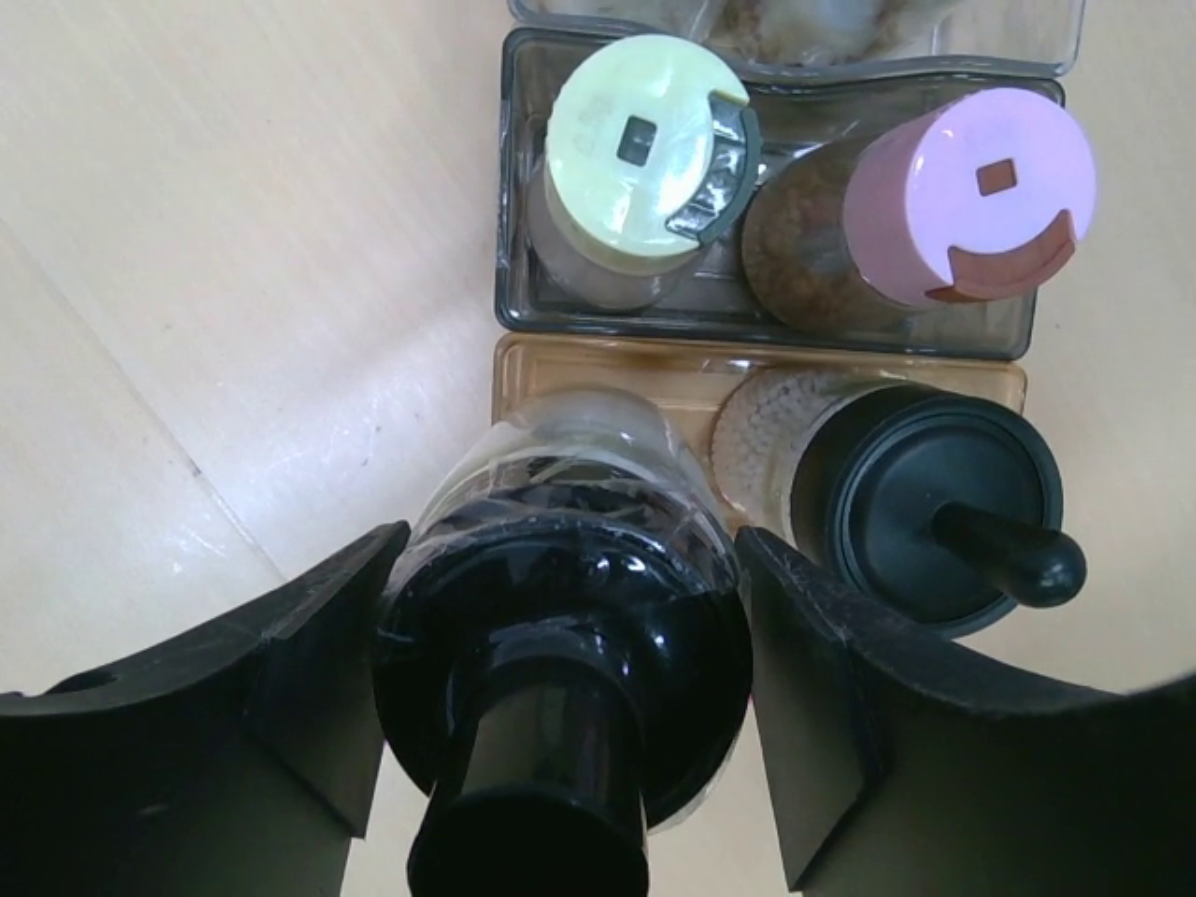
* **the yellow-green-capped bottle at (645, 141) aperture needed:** 4.5cm
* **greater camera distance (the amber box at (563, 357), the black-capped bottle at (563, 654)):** the amber box
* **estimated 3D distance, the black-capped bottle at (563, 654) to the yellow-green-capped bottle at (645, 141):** 11.4cm
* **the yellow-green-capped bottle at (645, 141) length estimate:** 6.9cm
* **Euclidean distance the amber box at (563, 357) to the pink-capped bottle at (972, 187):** 11.1cm
